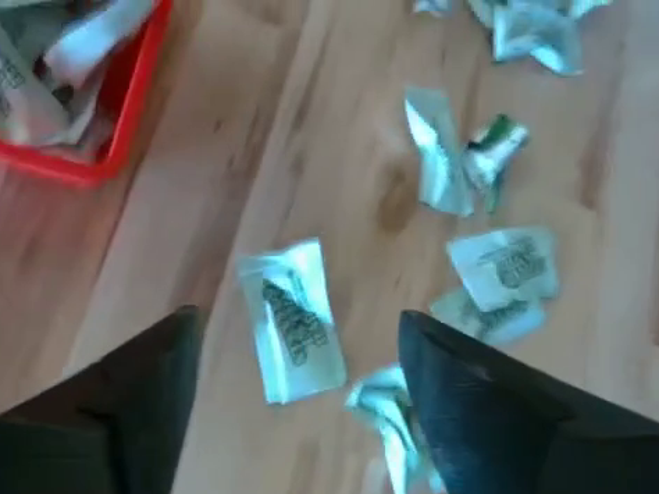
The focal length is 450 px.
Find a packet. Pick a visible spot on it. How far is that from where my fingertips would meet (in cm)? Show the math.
Where the fingertips would meet: pixel (307, 334), depth ≈ 11.0 cm
Packet: pixel (280, 276), depth ≈ 18.2 cm
Forward = object depth − fingertip depth = 18.2 − 11.0 = 7.2 cm
Right of the fingertips ≈ -0.4 cm
Down from the fingertips ≈ -1.1 cm
Total distance = √(forward² + right² + down²) = √(7.2² + (-0.4)² + (-1.1)²) = 7.3 cm
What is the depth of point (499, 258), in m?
0.210
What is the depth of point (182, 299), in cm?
17.6
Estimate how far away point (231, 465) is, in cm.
17.0
